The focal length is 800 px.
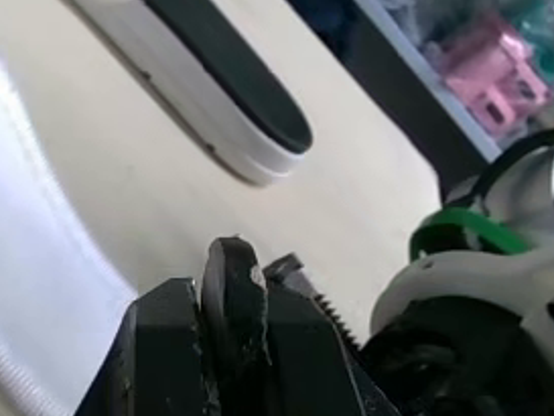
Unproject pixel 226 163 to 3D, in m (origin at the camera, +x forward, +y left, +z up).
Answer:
(0.379, 0.025, 0.021)

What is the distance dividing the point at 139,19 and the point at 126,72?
0.078 ft

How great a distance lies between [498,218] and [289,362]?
20.0cm

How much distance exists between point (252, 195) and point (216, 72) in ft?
0.206

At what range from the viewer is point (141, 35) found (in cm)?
35.5

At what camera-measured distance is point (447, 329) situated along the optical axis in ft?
0.735

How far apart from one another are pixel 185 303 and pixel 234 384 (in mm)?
11

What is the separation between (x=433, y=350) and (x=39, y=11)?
0.212 meters

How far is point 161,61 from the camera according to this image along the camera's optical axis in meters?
0.359

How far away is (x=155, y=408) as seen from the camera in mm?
66

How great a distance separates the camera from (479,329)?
220 mm

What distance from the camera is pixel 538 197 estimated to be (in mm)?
256

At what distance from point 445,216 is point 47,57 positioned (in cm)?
16.1

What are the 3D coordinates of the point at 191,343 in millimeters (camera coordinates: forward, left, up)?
(74, 8, -13)

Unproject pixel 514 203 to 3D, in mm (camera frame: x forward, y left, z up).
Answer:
(260, -72, 1)

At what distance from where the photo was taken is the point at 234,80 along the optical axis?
37.1cm

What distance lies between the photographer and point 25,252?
123 millimetres

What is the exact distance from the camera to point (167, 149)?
34.4cm
